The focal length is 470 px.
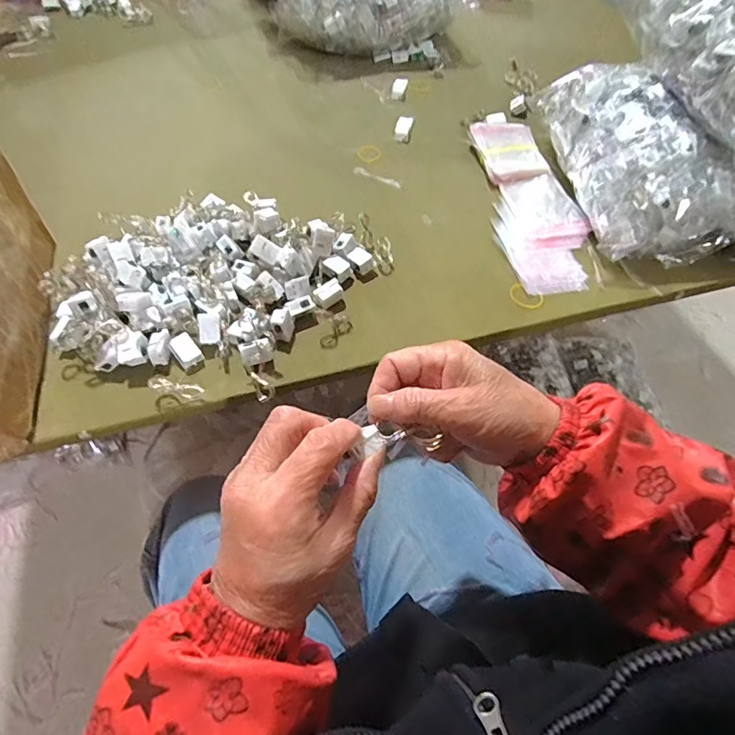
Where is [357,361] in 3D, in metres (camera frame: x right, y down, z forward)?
(-0.009, -0.006, 0.426)

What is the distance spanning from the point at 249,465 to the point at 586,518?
18.2 cm

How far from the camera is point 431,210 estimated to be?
21.81 inches

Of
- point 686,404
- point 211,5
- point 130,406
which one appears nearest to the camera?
point 130,406

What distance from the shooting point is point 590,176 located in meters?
0.51

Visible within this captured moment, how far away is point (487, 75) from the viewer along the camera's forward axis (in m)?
0.76

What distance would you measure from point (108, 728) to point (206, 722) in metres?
0.05

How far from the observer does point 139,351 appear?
0.40 metres

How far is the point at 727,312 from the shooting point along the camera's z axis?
1.22 m

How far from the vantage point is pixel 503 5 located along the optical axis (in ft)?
3.21

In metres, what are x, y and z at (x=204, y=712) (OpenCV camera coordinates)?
(-0.068, 0.143, 0.196)

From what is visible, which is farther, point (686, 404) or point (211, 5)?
point (686, 404)

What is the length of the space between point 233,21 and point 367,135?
1.528 feet

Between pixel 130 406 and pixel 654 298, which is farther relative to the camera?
pixel 654 298

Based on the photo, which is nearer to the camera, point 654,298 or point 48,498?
point 654,298

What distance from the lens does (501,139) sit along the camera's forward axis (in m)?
0.61

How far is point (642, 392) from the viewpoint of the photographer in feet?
3.09

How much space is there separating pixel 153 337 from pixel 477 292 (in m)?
0.31

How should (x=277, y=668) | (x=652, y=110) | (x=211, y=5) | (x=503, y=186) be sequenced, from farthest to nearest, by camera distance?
(x=211, y=5) > (x=503, y=186) > (x=652, y=110) > (x=277, y=668)

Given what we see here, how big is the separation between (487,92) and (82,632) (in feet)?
3.58

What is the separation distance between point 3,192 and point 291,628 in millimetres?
440

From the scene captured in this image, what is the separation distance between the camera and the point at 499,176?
58.0 centimetres

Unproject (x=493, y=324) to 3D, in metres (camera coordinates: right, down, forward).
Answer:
(0.121, -0.042, 0.457)
